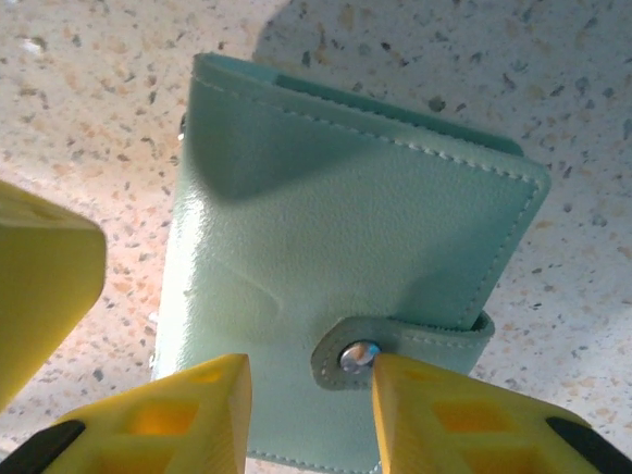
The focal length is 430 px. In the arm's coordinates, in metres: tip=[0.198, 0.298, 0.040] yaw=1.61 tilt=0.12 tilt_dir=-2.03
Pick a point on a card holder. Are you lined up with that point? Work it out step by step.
Card holder: pixel (336, 246)
Spot straight below the gripper: (314, 349)
Error right in the image: about 0.005 m
Error up in the image: about 0.027 m
Image right, in the arm's axes = (cos(yaw), sin(yaw)) = (cos(1.61), sin(1.61)) = (-0.039, 0.999)
Image up, in the arm's axes = (-sin(yaw), cos(yaw)) = (-0.999, -0.039)
Move = error right * image right + error up * image up = 0.005 * (-0.039, 0.999) + 0.027 * (-0.999, -0.039) = (-0.027, 0.004) m
New position = tip + move = (0.198, 0.298) + (-0.027, 0.004) = (0.171, 0.302) m
Length of the move = sqrt((-0.027)^2 + 0.004^2) = 0.027 m
Lined up (within 0.02 m)? 0.027 >= 0.02, so no
